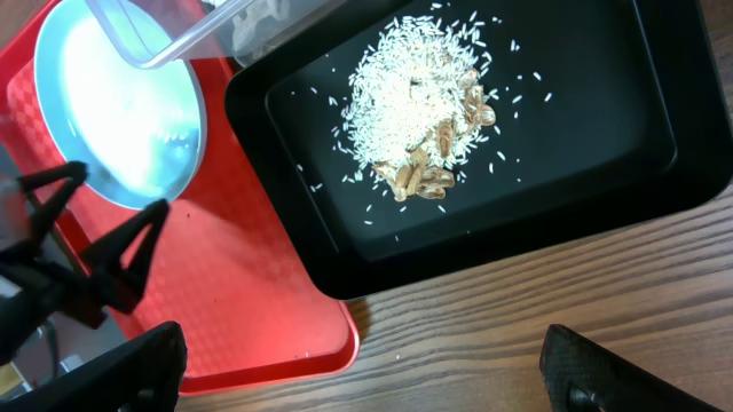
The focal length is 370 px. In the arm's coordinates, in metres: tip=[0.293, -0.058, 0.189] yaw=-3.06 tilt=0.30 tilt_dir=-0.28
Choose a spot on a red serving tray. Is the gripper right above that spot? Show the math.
Red serving tray: at (270, 332)
Going straight down, the gripper lands at: (438, 172)
Gap right in the picture: about -0.159 m
Gap up in the picture: about -0.184 m
Picture right, in the arm's axes = (cos(yaw), sin(yaw)) = (cos(-3.06), sin(-3.06)) = (-0.997, -0.082)
Picture up, in the arm's axes = (-sin(yaw), cos(yaw)) = (0.082, -0.997)
Move = gap right * picture right + gap up * picture up = -0.159 * (-0.997, -0.082) + (-0.184) * (0.082, -0.997) = (0.143, 0.196) m
Target = tip + move = (0.293, -0.058) + (0.143, 0.196) = (0.436, 0.138) m
Distance to move = sqrt(0.143^2 + 0.196^2) = 0.243 m
Lined up (within 0.02 m)? 0.243 >= 0.02, so no
